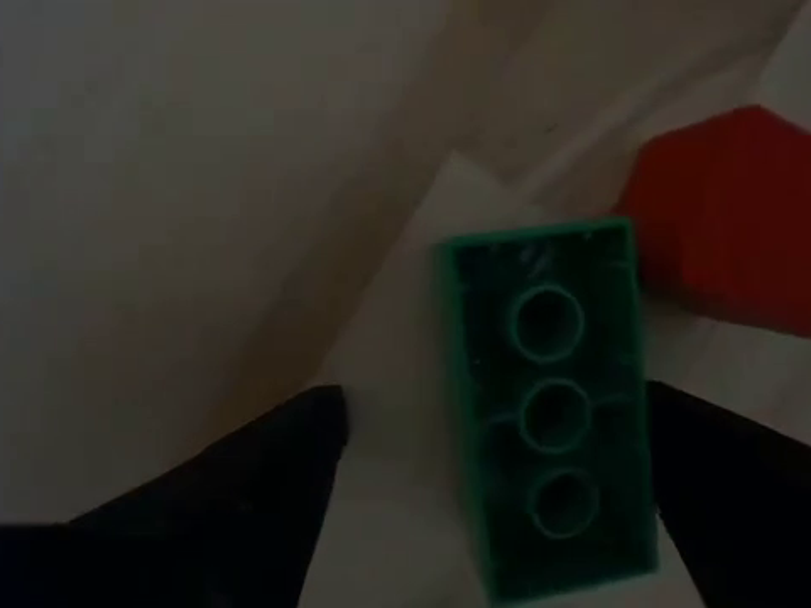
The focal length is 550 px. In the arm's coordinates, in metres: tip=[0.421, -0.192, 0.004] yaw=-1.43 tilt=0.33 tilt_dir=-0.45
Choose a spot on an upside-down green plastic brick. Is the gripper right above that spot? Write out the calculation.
Upside-down green plastic brick: at (549, 414)
Where the gripper would land: (490, 404)
Gap right in the image: about 0.005 m
Gap up in the image: about 0.003 m
Image right, in the arm's axes = (cos(yaw), sin(yaw)) = (cos(-1.43), sin(-1.43)) = (0.140, -0.990)
Image up, in the arm's axes = (-sin(yaw), cos(yaw)) = (0.990, 0.140)
Move = gap right * image right + gap up * image up = 0.005 * (0.140, -0.990) + 0.003 * (0.990, 0.140) = (0.004, -0.005) m
Goal = tip + move = (0.421, -0.192) + (0.004, -0.005) = (0.425, -0.197) m
Length of the move = sqrt(0.004^2 + (-0.005)^2) = 0.006 m
Lined up (within 0.02 m)? 0.006 < 0.02, so yes
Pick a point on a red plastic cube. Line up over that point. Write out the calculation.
Red plastic cube: at (754, 215)
Where the gripper would land: (490, 404)
Gap right in the image: about 0.033 m
Gap up in the image: about 0.035 m
Image right, in the arm's axes = (cos(yaw), sin(yaw)) = (cos(-1.43), sin(-1.43)) = (0.140, -0.990)
Image up, in the arm's axes = (-sin(yaw), cos(yaw)) = (0.990, 0.140)
Move = gap right * image right + gap up * image up = 0.033 * (0.140, -0.990) + 0.035 * (0.990, 0.140) = (0.039, -0.028) m
Goal = tip + move = (0.421, -0.192) + (0.039, -0.028) = (0.460, -0.220) m
Length of the move = sqrt(0.039^2 + (-0.028)^2) = 0.048 m
Lined up before the move (within 0.02 m)? 0.048 >= 0.02, so no
